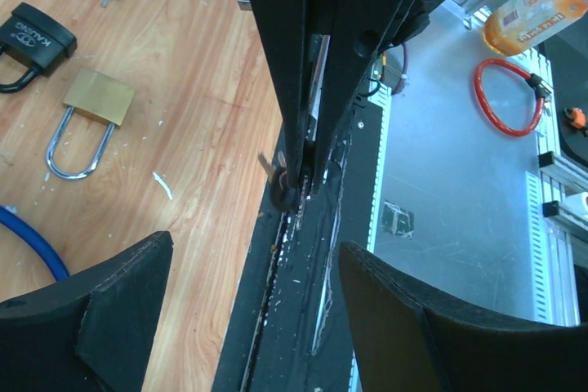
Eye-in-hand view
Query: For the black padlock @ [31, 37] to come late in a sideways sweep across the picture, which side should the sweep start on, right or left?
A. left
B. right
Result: B
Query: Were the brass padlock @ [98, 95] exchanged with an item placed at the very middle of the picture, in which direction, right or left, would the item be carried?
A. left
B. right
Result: A
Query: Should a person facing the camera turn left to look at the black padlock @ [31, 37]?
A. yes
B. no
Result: B
